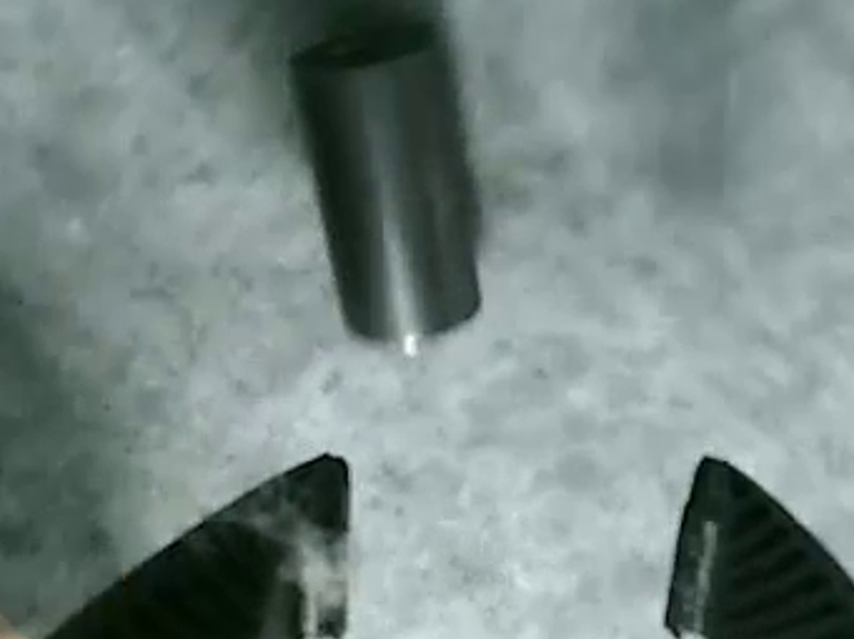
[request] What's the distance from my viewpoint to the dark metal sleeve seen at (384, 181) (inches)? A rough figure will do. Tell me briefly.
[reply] In camera coordinates, the dark metal sleeve seen at (384, 181) has a depth of 5 in.
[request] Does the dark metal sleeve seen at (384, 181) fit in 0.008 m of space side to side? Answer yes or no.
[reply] no
